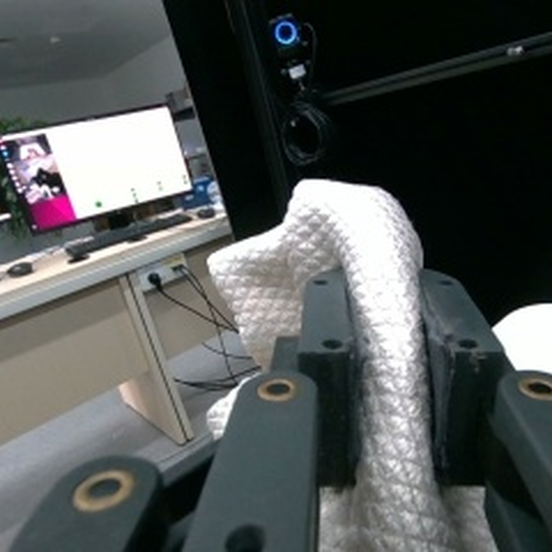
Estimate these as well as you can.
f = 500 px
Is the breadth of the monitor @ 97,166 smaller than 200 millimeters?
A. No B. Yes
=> A
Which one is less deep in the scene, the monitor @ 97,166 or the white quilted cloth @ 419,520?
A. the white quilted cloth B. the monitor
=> A
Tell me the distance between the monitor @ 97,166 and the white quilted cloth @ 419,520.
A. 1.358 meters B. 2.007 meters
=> B
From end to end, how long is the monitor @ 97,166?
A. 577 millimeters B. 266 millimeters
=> A
